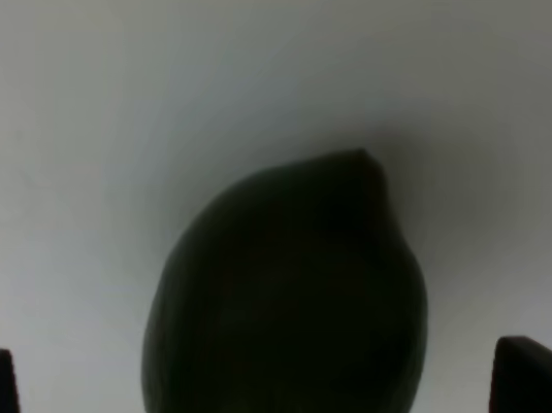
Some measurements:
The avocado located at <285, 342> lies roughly 1.1 centimetres from the fingertips.
